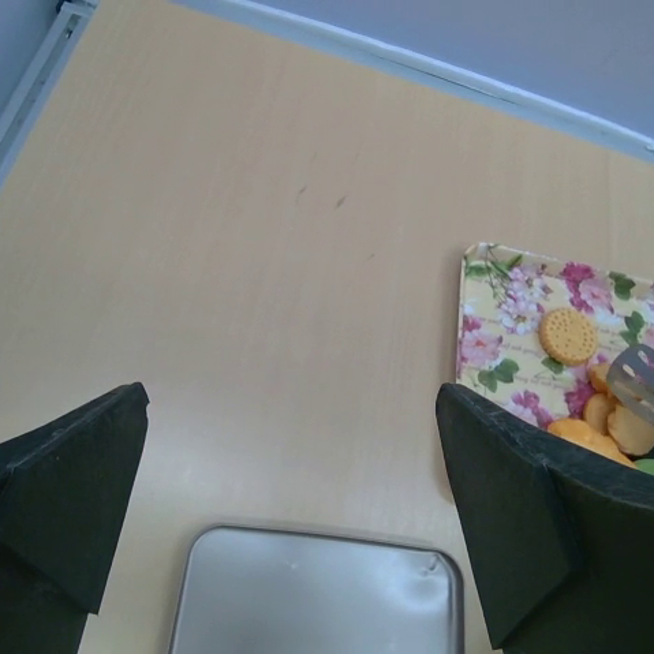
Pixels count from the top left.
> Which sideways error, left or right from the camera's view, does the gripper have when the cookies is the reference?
left
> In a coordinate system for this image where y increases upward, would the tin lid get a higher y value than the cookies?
no
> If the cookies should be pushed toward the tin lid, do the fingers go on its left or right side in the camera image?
right
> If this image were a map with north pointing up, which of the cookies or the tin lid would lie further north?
the cookies
